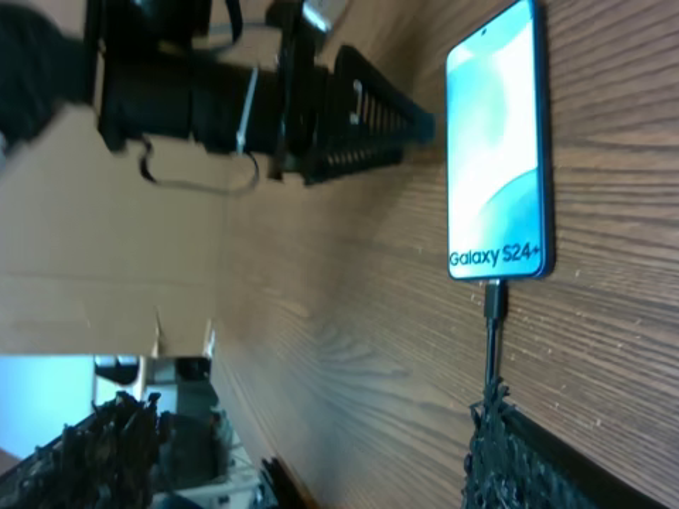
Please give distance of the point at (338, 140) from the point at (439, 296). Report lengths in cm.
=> 12.7 cm
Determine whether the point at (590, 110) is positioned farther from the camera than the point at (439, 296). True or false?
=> false
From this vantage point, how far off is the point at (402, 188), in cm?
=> 37.1 cm
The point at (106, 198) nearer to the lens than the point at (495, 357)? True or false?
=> false
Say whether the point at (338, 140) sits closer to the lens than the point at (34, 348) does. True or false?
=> true
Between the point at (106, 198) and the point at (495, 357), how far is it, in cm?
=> 75.2 cm
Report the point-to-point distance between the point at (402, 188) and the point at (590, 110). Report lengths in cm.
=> 15.9 cm
